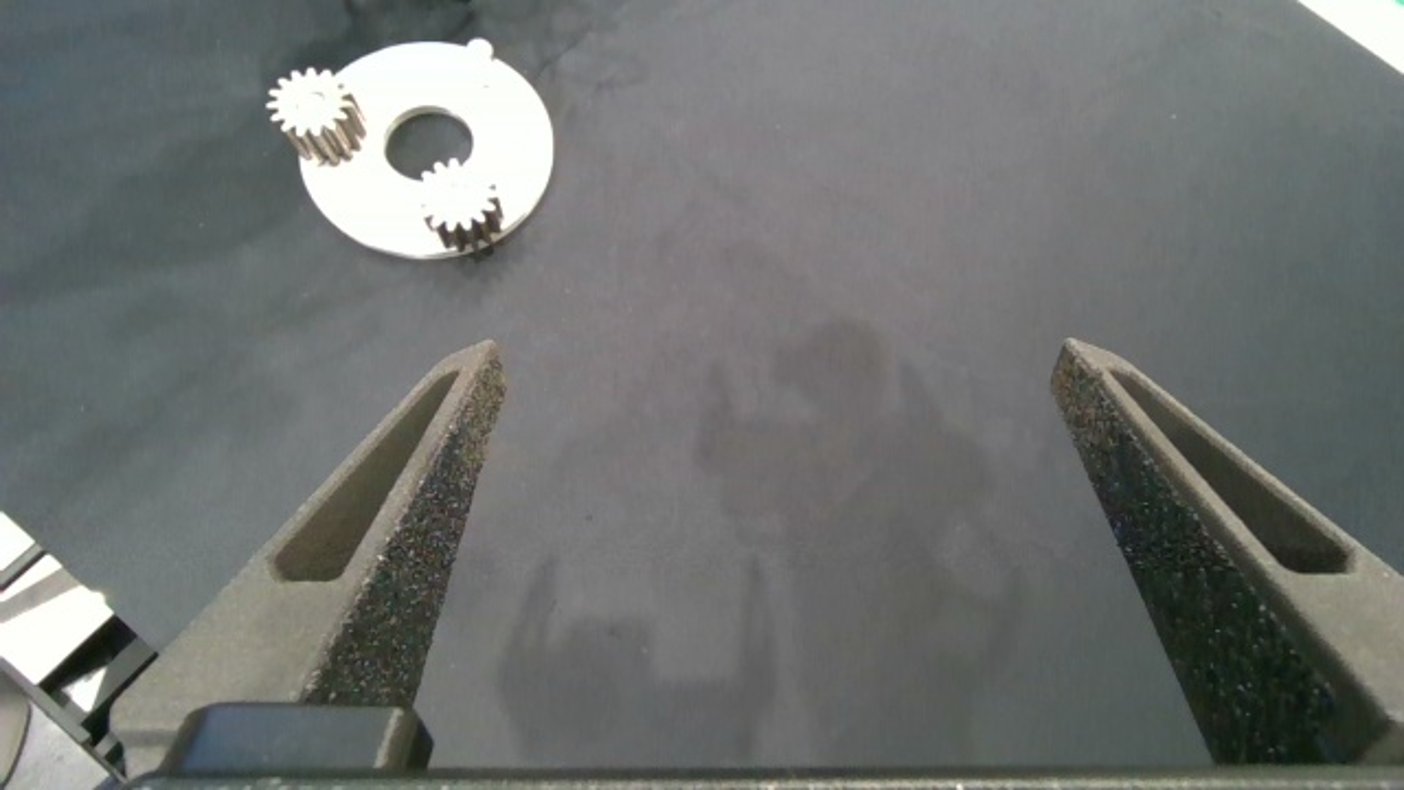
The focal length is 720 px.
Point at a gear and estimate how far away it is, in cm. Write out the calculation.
Location: (314, 106)
Edges: (290, 139), (347, 91)
Span in the image = sqrt((347 - 290)^2 + (139 - 91)^2) = 75 px
Actual span: about 4.0 cm
Depth = focal length * actual span / span in the image = 720 * 4.0 / 75 = 38.4 cm
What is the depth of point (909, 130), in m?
0.457
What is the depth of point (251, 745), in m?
0.062
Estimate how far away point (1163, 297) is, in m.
0.446
